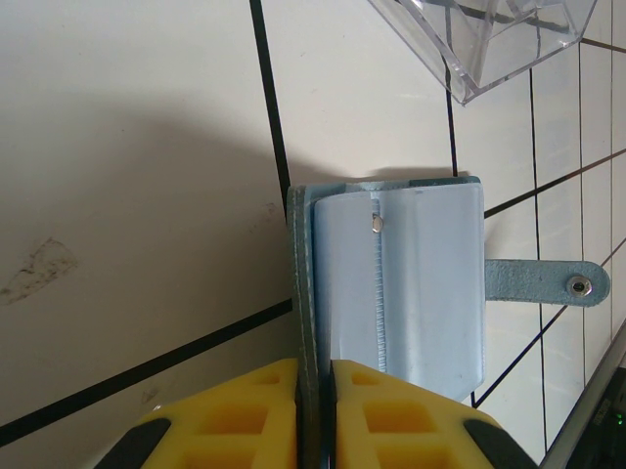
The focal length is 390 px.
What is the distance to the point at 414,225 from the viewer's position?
0.14 m

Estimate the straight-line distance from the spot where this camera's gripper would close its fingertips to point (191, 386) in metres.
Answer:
0.03

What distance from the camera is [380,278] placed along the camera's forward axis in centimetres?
12.8

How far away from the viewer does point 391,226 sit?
0.13 metres

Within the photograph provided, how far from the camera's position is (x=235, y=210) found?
106mm

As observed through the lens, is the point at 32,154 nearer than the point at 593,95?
Yes

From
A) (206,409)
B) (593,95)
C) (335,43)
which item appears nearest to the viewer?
(206,409)

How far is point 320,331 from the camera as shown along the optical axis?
0.306 ft

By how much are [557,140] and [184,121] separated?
0.898 feet

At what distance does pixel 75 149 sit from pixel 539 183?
0.27 m

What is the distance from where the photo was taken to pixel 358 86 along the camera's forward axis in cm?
13.5

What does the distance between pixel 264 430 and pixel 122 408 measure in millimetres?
47

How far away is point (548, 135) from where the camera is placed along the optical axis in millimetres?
260

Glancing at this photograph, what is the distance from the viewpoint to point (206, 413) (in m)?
0.07

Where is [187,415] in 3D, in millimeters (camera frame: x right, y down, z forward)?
(-21, 30, 65)

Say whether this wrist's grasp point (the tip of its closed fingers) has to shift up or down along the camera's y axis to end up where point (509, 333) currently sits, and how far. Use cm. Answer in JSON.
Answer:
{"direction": "down", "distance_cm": 2.4}

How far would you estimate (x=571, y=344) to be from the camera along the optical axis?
32.1 cm

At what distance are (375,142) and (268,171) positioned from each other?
0.163ft

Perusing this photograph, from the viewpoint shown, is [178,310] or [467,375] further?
[467,375]

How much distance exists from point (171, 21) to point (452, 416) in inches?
4.06

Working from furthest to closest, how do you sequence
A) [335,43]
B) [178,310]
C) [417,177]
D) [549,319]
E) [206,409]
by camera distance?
1. [549,319]
2. [417,177]
3. [335,43]
4. [178,310]
5. [206,409]

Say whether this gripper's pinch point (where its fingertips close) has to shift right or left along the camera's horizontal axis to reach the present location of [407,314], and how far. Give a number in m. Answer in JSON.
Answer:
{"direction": "right", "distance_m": 0.032}

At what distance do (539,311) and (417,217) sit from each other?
7.24 inches

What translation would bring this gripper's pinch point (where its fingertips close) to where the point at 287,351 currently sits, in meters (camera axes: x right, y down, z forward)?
(-0.009, 0.001, 0.027)

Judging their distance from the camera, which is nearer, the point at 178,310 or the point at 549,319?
the point at 178,310

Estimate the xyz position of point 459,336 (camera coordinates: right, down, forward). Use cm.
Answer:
(6.0, 4.1, 15.7)

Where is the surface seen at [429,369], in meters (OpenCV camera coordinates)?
(0.045, 0.050, 0.145)
